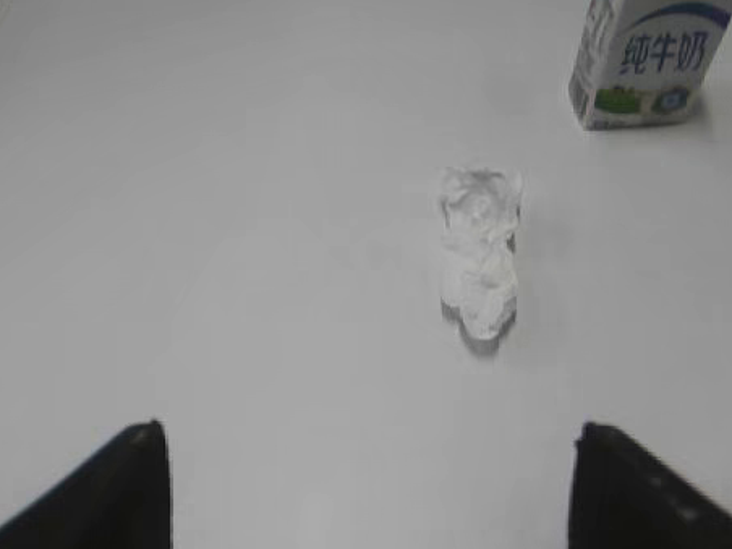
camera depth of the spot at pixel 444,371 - 37.1 centimeters
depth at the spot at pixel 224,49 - 51.9 centimeters
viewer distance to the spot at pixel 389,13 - 54.0 centimeters
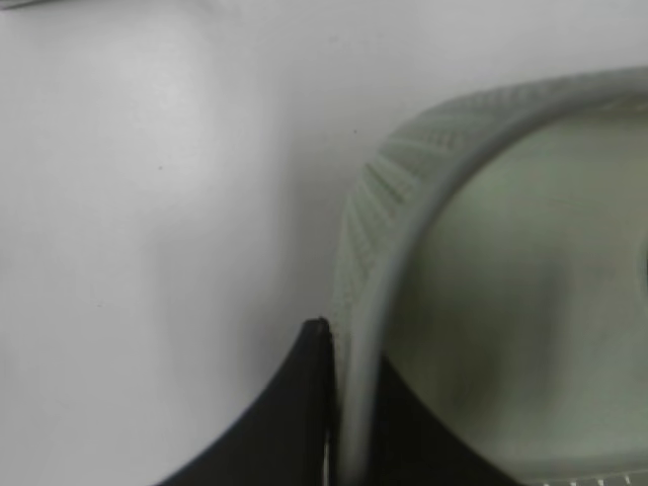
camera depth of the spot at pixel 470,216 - 17.7 centimeters
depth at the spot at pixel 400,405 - 8.1 centimeters
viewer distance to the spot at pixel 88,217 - 19.1 centimeters
